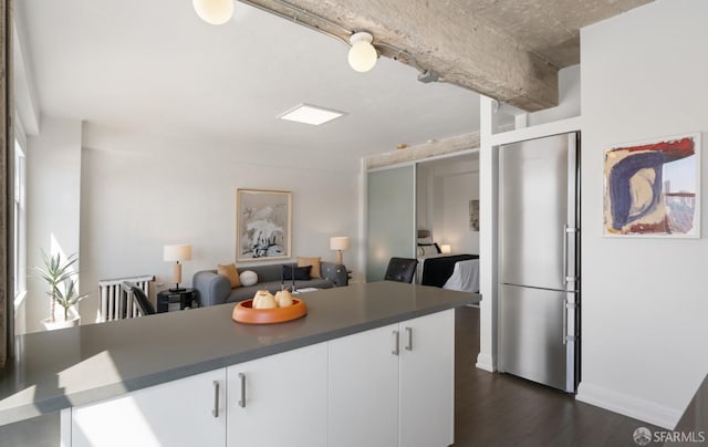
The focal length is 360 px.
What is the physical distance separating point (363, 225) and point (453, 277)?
7.21 feet

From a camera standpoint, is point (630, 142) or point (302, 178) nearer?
point (630, 142)

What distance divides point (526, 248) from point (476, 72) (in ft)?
4.99

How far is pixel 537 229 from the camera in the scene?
3.01 m

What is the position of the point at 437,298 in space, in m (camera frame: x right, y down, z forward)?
(0.49, 0.44, 2.13)

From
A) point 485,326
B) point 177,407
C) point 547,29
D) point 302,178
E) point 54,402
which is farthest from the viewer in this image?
point 302,178

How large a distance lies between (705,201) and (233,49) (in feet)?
10.7

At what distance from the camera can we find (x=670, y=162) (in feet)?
7.45

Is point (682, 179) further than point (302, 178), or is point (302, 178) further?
point (302, 178)

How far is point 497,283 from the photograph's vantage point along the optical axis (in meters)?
3.33

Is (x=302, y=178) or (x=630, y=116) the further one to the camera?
(x=302, y=178)

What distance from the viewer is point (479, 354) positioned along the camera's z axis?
135 inches

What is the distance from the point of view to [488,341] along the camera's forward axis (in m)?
3.33

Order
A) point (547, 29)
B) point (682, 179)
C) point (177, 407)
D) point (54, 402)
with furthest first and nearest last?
1. point (547, 29)
2. point (682, 179)
3. point (177, 407)
4. point (54, 402)

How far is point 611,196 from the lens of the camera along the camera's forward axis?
8.27 ft

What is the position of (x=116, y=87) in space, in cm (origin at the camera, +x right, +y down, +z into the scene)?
(-229, -131, 348)

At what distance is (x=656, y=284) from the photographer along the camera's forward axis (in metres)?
2.35

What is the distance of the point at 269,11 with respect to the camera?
1813 millimetres

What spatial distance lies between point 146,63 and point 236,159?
2.97m

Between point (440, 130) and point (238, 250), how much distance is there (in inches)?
146

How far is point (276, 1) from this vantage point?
1710mm

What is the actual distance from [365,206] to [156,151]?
3.88m

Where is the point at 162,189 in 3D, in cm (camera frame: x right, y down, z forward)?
(-280, -49, 528)
